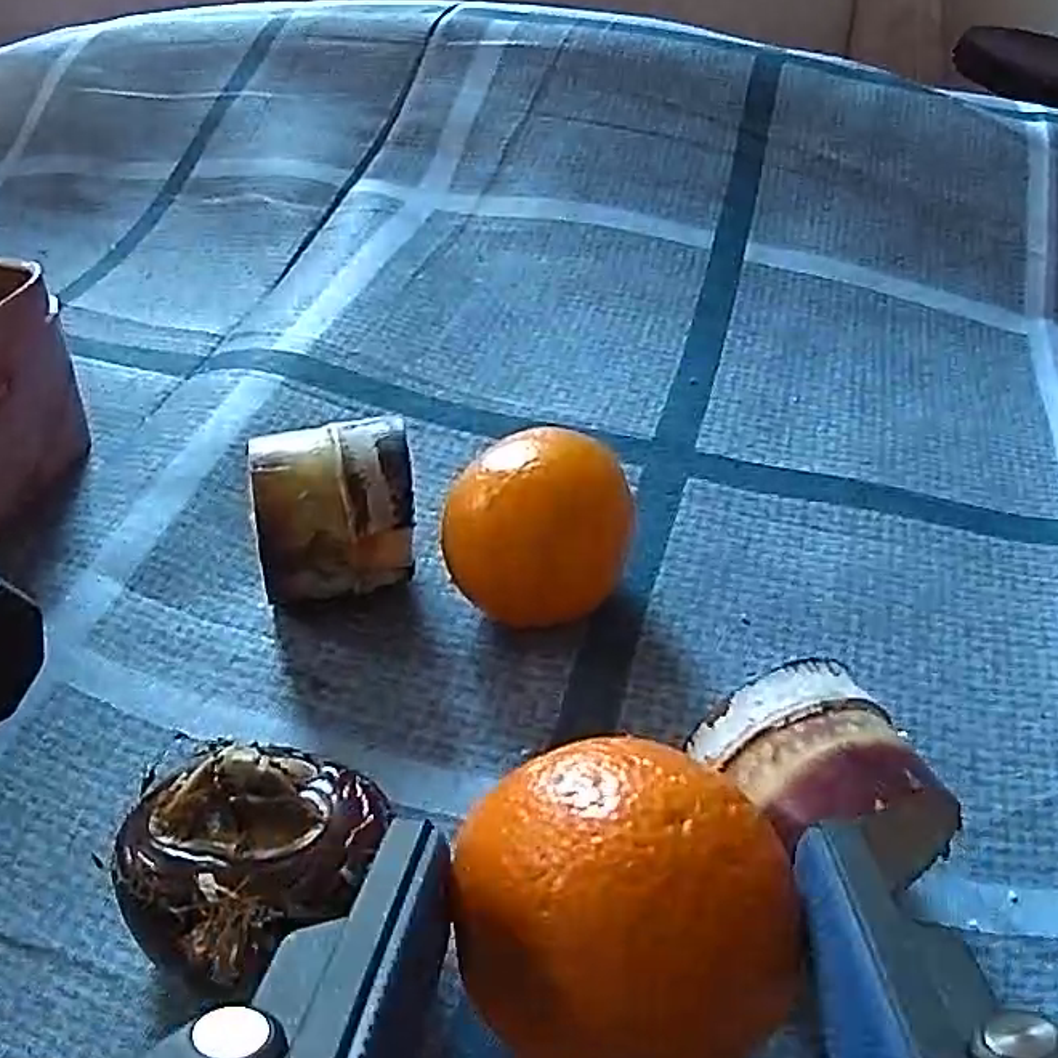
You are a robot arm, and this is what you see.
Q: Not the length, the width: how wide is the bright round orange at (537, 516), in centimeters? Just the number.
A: 3.5
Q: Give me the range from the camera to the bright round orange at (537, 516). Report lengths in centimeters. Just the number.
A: 17.4
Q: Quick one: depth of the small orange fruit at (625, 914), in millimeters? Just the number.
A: 102
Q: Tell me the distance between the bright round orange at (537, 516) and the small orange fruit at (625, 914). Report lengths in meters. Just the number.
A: 0.088
